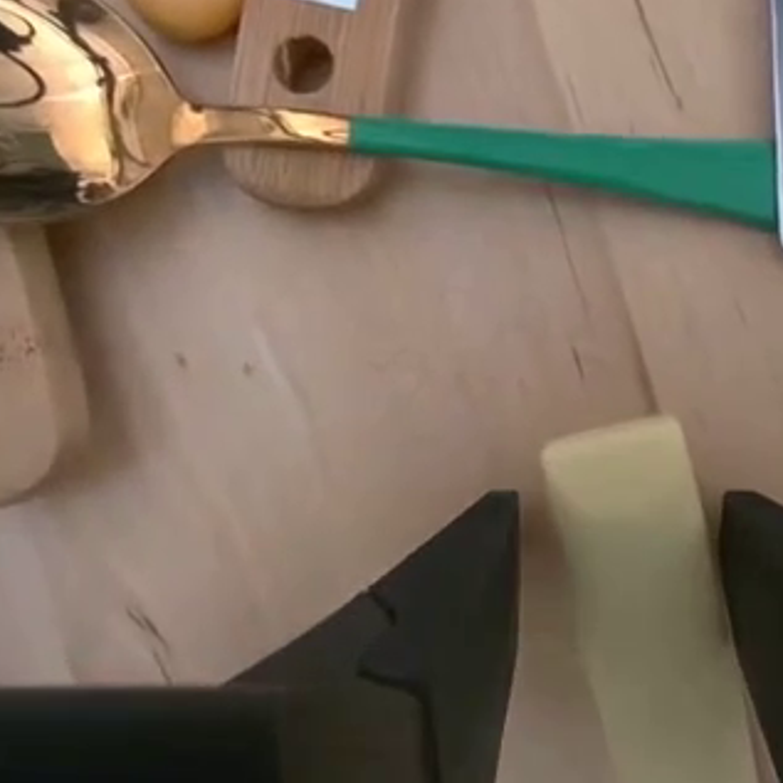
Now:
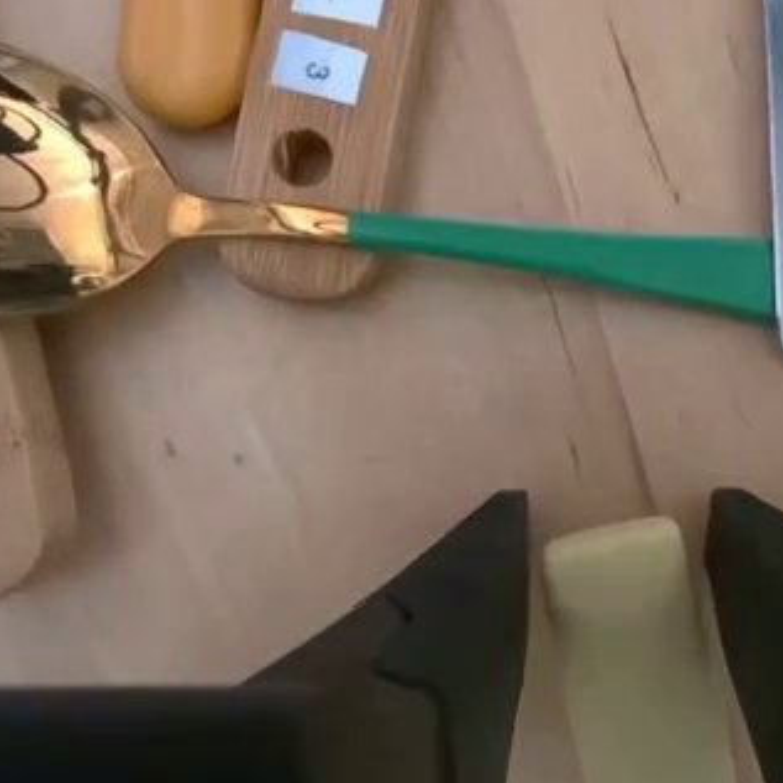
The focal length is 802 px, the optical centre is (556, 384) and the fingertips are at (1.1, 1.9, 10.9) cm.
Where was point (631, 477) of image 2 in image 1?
[634, 382]
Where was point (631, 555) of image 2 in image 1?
[634, 455]
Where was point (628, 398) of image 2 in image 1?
[631, 304]
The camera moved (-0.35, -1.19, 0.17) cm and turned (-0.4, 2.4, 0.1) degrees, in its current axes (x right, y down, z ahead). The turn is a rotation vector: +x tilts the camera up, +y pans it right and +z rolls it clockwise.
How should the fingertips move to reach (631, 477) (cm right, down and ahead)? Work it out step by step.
Same point in image 1: (634, 382)
Lens distortion: small
Without the rotation = (634, 382) rotated by (0.4, -2.4, -0.1) degrees = (600, 376)
Shift in y = 376 - 477 = -101 px
Pixels from centre = 376 - 384 = -8 px
Depth = (focal length * move down - pixels from centre * move ahead) / shift = (802 * (-1.19) - (-8) * 0.17) / (-101) = (-954.38 - (-1.36)) / (-101) = -953.02 / (-101) = 9.4 cm
Right of the camera = (x - centre x) * depth / focal length = (631 - 556) * 9.4 / 802 = 0.9 cm
Down from the camera = (y - centre y) * depth / focal length = (477 - 384) * 9.4 / 802 = 1.1 cm
From the fingertips = (right, down, depth) - fingertips = (0.9, 1.1, 9.4) - (1.1, 1.9, 10.9) = (-0.2, -0.8, -1.5) cm
Between the fingers? maybe
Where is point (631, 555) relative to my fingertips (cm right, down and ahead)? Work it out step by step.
Same point in image 1: (634, 455)
Lens distortion: small
Without the rotation = (634, 455) rotated by (0.4, -2.4, -0.1) degrees = (600, 449)
Shift in y = 449 - 555 = -106 px
Pixels from centre = 449 - 384 = 65 px
Depth = (focal length * move down - pixels from centre * move ahead) / shift = (802 * (-1.19) - 65 * 0.17) / (-106) = (-954.38 - 11.05) / (-106) = -965.43 / (-106) = 9.1 cm
Right of the camera = (x - centre x) * depth / focal length = (631 - 556) * 9.1 / 802 = 0.9 cm
Down from the camera = (y - centre y) * depth / focal length = (555 - 384) * 9.1 / 802 = 1.9 cm
From the fingertips = (right, down, depth) - fingertips = (0.9, 1.9, 9.1) - (1.1, 1.9, 10.9) = (-0.2, 0.0, -1.8) cm
Between the fingers? yes
